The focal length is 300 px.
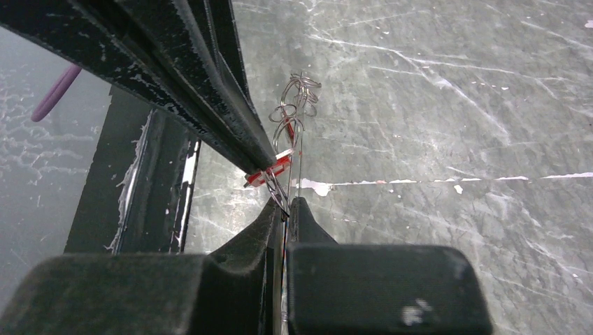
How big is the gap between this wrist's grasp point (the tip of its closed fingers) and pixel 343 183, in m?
0.15

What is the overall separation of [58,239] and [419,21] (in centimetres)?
46.1

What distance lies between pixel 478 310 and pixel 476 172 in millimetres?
289

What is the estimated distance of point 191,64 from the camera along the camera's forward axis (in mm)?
82

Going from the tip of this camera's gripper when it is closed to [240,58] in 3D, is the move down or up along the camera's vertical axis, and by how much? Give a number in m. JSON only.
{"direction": "up", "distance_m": 0.062}

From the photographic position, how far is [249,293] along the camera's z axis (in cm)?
4.8

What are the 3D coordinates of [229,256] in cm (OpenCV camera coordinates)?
(-1.8, 2.3, 7.6)

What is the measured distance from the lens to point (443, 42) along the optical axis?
34.8 cm

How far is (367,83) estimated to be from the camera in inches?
13.22

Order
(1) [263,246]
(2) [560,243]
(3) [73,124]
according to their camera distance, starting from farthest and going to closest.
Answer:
(3) [73,124] → (2) [560,243] → (1) [263,246]

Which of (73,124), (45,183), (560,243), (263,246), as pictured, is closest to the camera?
(263,246)

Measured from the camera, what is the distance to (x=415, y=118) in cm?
31.1

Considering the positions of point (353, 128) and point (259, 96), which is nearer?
point (353, 128)

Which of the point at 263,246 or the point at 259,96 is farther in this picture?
the point at 259,96

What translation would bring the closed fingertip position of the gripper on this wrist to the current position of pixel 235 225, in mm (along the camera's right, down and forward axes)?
(-57, 37, 136)

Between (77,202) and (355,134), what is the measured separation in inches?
11.58

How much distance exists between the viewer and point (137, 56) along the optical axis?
7.7 cm

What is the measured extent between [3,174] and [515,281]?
0.52m

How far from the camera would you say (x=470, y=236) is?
258mm

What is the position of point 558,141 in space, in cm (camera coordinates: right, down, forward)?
(24.3, -2.4, 28.4)

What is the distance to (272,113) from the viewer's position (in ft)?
1.09

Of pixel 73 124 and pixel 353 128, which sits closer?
pixel 353 128

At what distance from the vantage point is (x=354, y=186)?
288 mm

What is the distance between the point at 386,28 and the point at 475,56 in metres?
0.11

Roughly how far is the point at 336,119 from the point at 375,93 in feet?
0.18

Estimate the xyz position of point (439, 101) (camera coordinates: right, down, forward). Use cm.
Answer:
(14.4, -6.8, 31.6)

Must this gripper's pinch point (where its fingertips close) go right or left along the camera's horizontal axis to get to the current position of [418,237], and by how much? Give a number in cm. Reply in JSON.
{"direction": "right", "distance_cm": 10.7}
